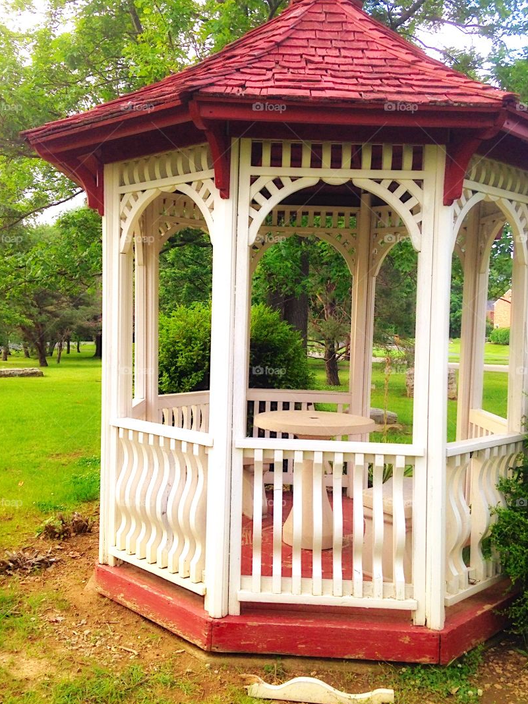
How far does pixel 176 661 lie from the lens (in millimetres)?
3755

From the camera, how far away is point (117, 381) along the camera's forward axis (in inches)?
178

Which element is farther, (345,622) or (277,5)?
(277,5)

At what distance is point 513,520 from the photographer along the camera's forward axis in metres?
3.97

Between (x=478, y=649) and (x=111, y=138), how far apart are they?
13.5 feet

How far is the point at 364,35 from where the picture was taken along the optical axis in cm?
409

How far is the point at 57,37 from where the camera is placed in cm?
1004

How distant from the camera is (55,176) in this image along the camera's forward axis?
33.1ft

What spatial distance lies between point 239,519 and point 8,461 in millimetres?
6629

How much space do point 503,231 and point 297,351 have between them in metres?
3.78

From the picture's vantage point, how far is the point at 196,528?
12.9 ft

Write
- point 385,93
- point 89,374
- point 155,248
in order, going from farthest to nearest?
1. point 89,374
2. point 155,248
3. point 385,93

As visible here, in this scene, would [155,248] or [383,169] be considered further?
[155,248]

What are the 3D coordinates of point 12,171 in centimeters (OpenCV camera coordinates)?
(-418, -300, 964)

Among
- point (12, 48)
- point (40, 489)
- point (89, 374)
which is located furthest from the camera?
point (89, 374)

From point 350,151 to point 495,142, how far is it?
0.95m

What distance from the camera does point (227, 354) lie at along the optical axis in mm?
3736

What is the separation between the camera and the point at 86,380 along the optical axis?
867 inches

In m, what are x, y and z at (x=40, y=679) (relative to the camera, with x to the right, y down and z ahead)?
(-1.34, 1.95, 3.56)

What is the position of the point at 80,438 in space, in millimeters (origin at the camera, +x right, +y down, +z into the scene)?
(-3527, 1651, 11322)

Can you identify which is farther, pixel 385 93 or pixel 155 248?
pixel 155 248

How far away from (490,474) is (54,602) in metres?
3.40

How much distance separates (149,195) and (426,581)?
3153mm
